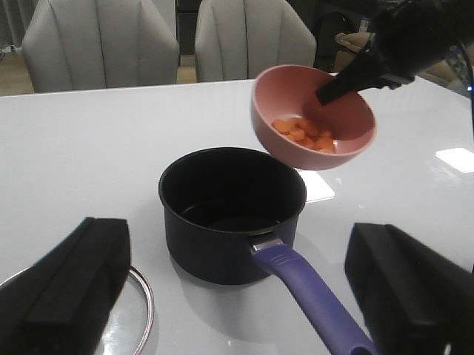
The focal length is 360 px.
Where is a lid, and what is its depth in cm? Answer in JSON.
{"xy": [137, 310], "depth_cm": 37.3}
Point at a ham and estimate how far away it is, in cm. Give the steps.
Pixel: (305, 134)
Endpoints: (273, 122), (334, 143)
Apparent span = √((334 - 273)² + (143 - 122)²) = 65 px
Actual span ≈ 7.0 cm
Depth = focal length · actual span / apparent span = 360 · 7.0 / 65 = 38.8 cm
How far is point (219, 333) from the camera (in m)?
0.356
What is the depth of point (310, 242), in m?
0.465
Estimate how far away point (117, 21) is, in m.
1.242
